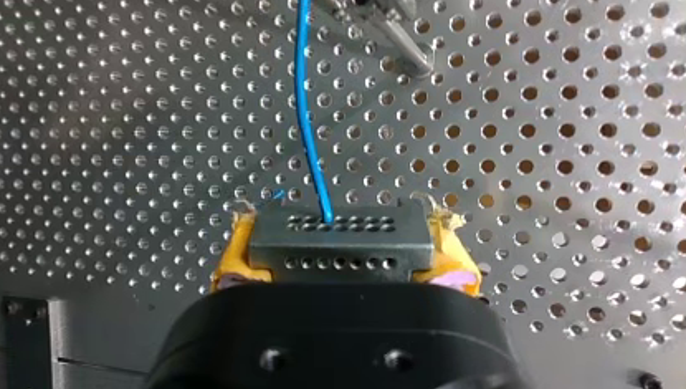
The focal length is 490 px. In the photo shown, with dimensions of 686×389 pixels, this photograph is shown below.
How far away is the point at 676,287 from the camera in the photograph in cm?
26.1

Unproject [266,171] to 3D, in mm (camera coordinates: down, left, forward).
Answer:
(-15, 50, 326)

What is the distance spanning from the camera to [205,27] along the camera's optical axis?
0.33 meters

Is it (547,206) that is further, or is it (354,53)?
(354,53)

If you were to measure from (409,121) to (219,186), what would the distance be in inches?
5.38

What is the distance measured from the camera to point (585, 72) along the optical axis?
0.875 feet

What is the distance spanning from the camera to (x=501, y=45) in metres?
0.28

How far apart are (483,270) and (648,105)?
12.2 centimetres

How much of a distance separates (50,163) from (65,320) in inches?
4.89

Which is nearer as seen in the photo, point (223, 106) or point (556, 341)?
point (556, 341)

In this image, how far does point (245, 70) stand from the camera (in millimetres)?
325

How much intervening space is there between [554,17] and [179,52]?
23.6 centimetres

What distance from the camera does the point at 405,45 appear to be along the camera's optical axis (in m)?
0.24

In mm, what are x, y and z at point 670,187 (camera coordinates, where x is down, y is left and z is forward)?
(-3, -170, 259)

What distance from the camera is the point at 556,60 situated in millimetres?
269

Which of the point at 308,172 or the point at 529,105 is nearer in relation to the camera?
the point at 529,105

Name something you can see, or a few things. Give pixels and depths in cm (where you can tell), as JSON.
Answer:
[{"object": "dark grey connector", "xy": [338, 245], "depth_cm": 11.3}, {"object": "blue cable", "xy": [303, 105]}]

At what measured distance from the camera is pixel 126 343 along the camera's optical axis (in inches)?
14.71
